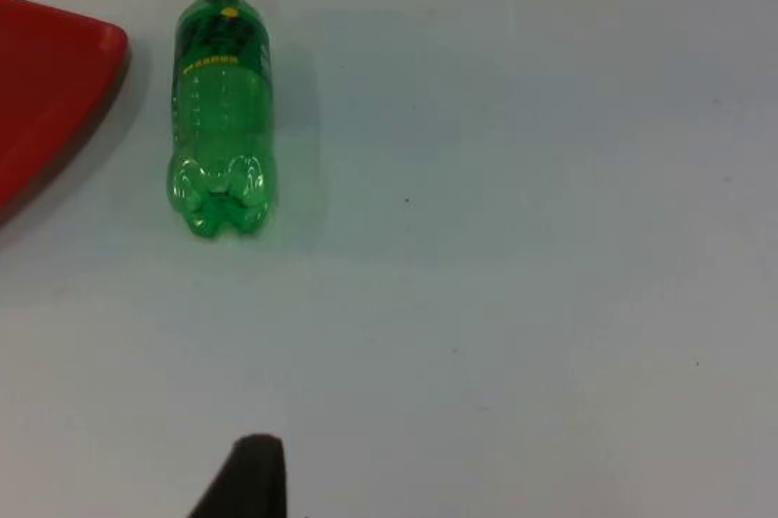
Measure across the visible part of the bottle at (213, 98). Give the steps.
Physical span ≈ 6.0 cm
Edge pixels: (172, 98), (271, 98)
Span in the image = 271 − 172 = 99 px
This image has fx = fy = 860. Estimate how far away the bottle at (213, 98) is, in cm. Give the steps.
Depth = focal length × physical span / span in the image = 860 × 6.0 / 99 = 52.1 cm
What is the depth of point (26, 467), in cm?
41.9
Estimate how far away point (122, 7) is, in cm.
66.7
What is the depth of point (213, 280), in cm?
49.3
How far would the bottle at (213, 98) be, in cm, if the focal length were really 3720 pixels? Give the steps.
Depth = focal length × physical span / span in the image = 3720 × 6.0 / 99 = 225.5 cm
